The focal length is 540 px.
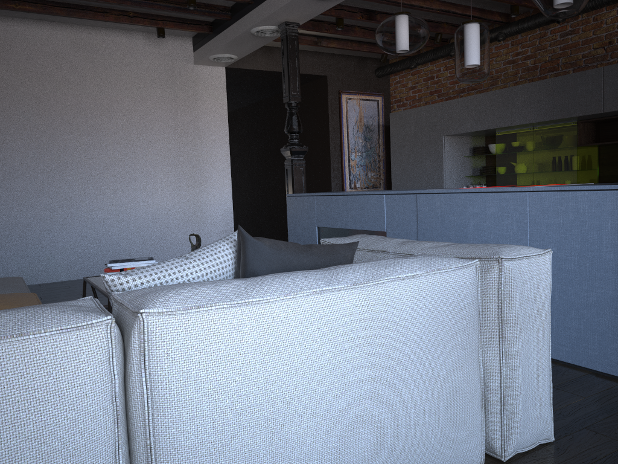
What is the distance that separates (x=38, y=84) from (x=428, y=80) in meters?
4.79

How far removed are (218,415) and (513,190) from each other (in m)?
2.07

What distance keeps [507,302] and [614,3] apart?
4.57 metres

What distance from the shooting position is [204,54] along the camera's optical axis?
19.9ft

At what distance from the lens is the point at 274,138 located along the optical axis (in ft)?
29.0

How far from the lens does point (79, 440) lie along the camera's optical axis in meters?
1.02

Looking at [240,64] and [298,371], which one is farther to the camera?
[240,64]

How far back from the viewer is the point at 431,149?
6.35m

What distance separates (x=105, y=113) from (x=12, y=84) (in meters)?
0.92

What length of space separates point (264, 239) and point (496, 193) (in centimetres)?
166

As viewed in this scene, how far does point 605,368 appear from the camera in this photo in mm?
2364

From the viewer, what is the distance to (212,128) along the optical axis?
6.56 metres

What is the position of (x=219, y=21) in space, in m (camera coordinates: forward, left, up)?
(5.64, 0.94, 2.25)

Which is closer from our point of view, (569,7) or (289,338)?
(289,338)

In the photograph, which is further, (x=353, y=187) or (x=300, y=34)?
(x=353, y=187)

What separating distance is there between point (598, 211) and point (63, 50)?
543 centimetres

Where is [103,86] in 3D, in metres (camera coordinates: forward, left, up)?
(5.89, 2.26, 1.64)

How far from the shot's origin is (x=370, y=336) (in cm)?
136

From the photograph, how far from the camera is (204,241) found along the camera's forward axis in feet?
21.6

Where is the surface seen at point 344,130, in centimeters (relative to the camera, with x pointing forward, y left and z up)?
(751, -50, 147)

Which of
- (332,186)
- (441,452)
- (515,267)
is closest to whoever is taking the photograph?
(441,452)

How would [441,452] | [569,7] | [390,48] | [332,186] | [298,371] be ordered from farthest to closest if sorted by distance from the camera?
1. [332,186]
2. [390,48]
3. [569,7]
4. [441,452]
5. [298,371]

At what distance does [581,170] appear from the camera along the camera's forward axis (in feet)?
17.1
